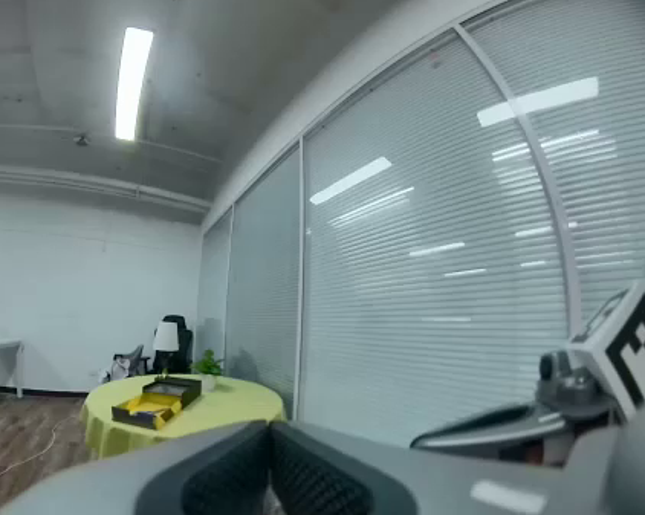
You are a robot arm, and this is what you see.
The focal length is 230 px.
Between the point at (x=327, y=165) and the point at (x=230, y=144), the one lying at greater depth is the point at (x=230, y=144).
Between the point at (x=304, y=207) and the point at (x=381, y=165), the one lying at greater depth is the point at (x=304, y=207).
Between the point at (x=332, y=210) and the point at (x=187, y=352), the one lying at greater depth is the point at (x=187, y=352).
The real-world distance between the point at (x=327, y=165) and the point at (x=187, y=352) is approximately 2.71 m.
From where the picture was taken, the point at (x=285, y=332) is about 1.29 m away.
Taking depth into account, the point at (x=332, y=210) and the point at (x=381, y=165) are 0.32 m apart.
